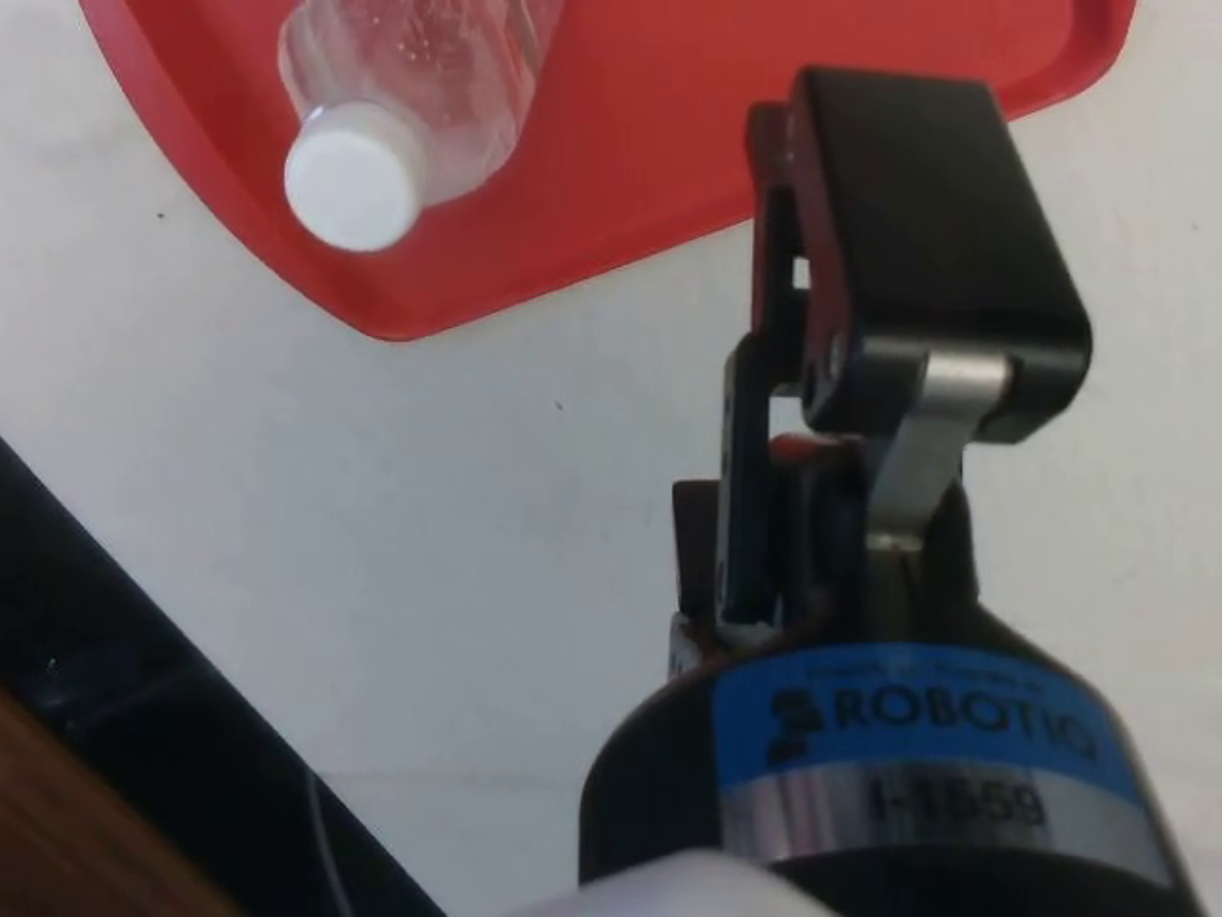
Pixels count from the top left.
Of the cap and the tray, nearest the camera position is the cap.
The physical width of the cap comes out to 3.2 centimeters.
